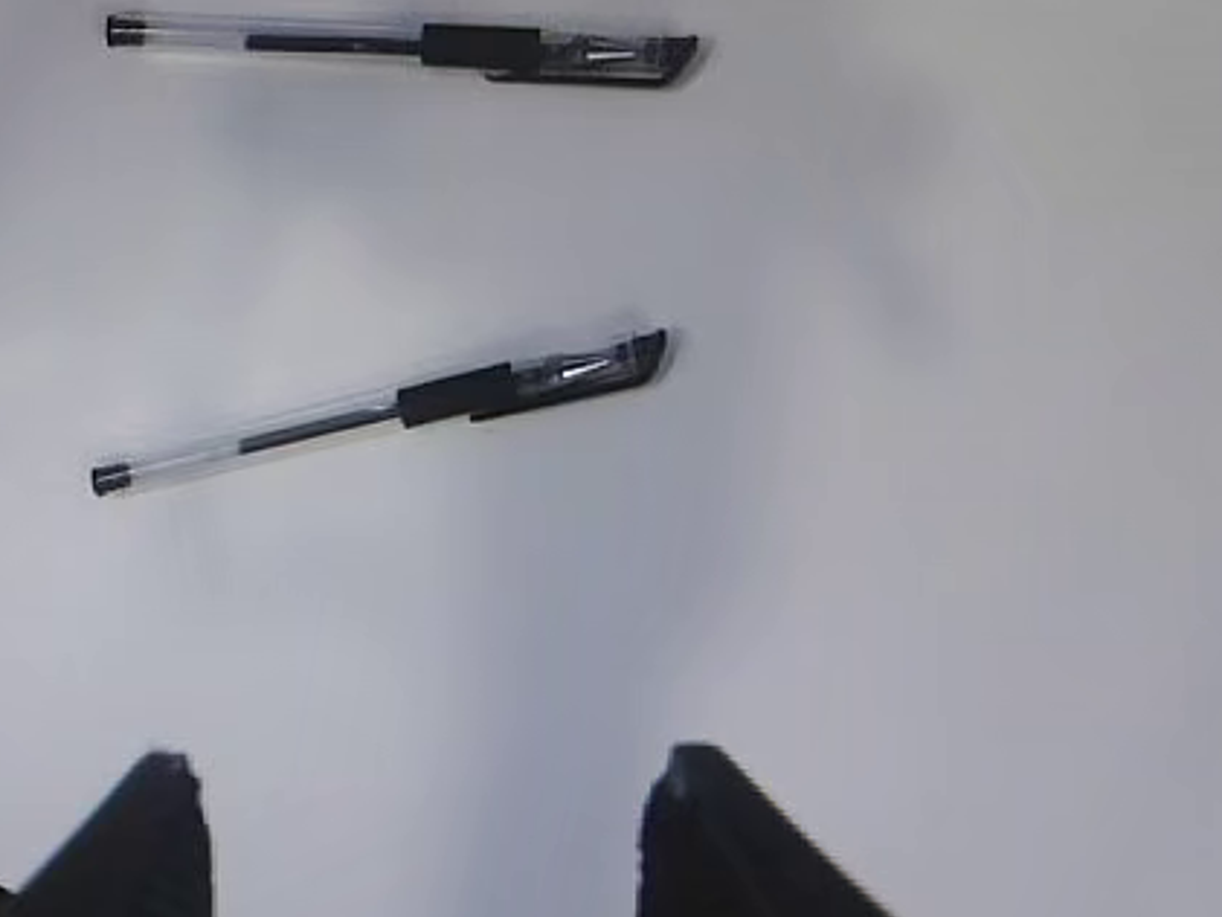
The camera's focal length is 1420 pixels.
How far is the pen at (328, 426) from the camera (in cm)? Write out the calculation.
True size ≈ 15.0 cm
Edges: (92, 476), (663, 356)
Apparent size = sqrt((663 - 92)^2 + (476 - 356)^2) = 583 px
Distance from the camera = focal length * true size / apparent size = 1420 * 15.0 / 583 = 36.5 cm
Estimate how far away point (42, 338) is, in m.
0.379
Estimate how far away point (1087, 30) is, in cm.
34.1
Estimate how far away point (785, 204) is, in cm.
35.1
